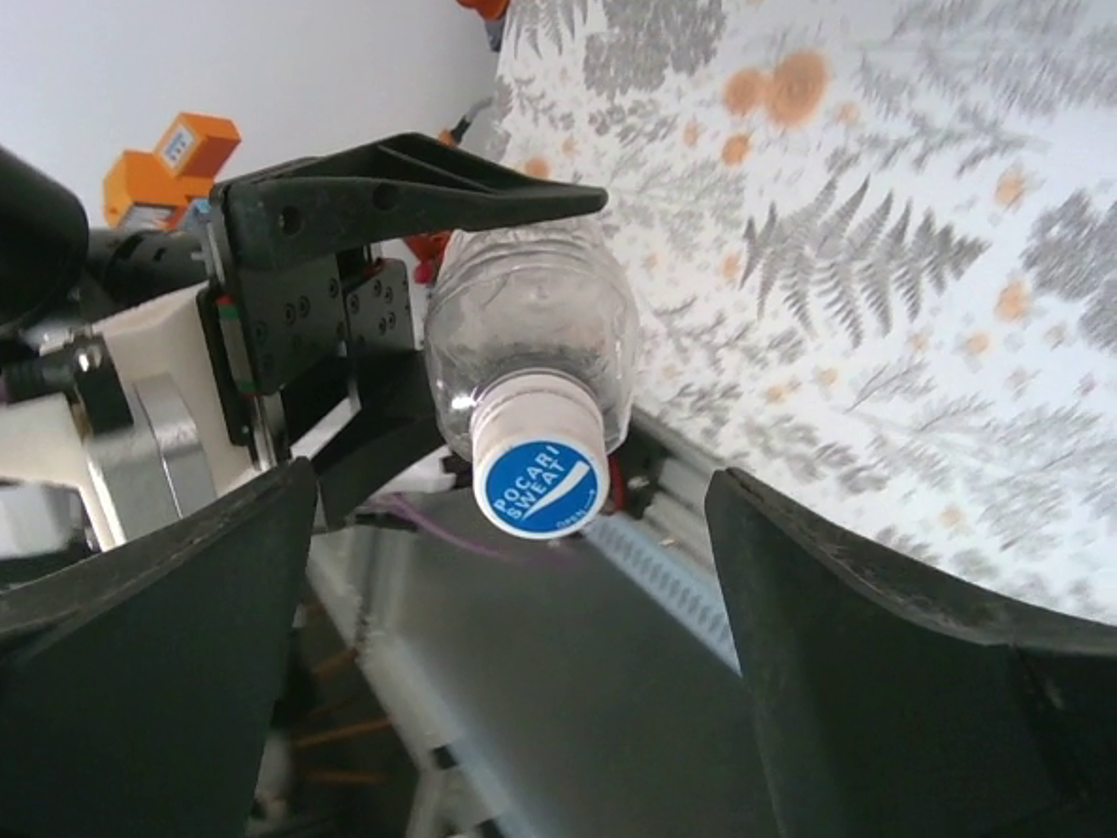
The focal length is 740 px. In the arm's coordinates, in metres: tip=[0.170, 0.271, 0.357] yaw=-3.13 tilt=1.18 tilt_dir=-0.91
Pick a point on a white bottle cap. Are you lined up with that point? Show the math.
White bottle cap: at (541, 479)
Spot straight below the gripper: (552, 473)
Error right in the picture ≈ -0.003 m
Error up in the picture ≈ -0.002 m
Picture right, in the arm's axes = (cos(yaw), sin(yaw)) = (cos(-3.13), sin(-3.13)) = (-1.000, -0.012)
Picture up, in the arm's axes = (-sin(yaw), cos(yaw)) = (0.012, -1.000)
Move = error right × picture right + error up × picture up = -0.003 × (-1.000, -0.012) + (-0.002) × (0.012, -1.000) = (0.003, 0.002) m
New position = tip + move = (0.170, 0.271) + (0.003, 0.002) = (0.173, 0.273) m
Length of the move = √(0.003² + 0.002²) = 0.004 m
Lined up (within 0.02 m)? 0.004 < 0.02, so yes
